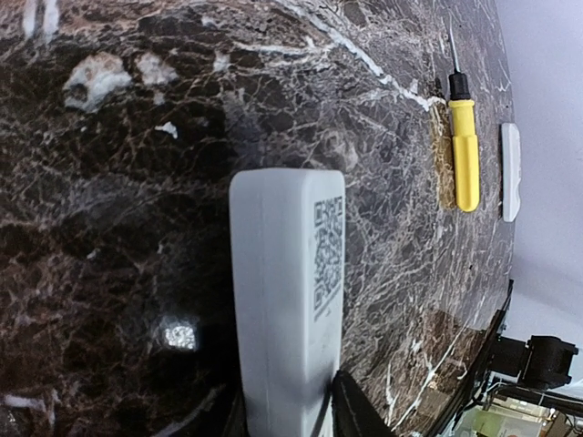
From the camera's point of view, which is nearer: the point at x=373, y=163 or the point at x=266, y=305?
Answer: point at x=266, y=305
From the camera's point of view, which is nearer: the point at x=246, y=179 or the point at x=348, y=23?
Answer: point at x=246, y=179
From the camera's point of view, which is nearer: the point at x=276, y=396 or the point at x=437, y=138?
Answer: point at x=276, y=396
Can you tell how far the white slab remote near x=287, y=300 is from the camera (m)? Digits only.
Answer: 0.067
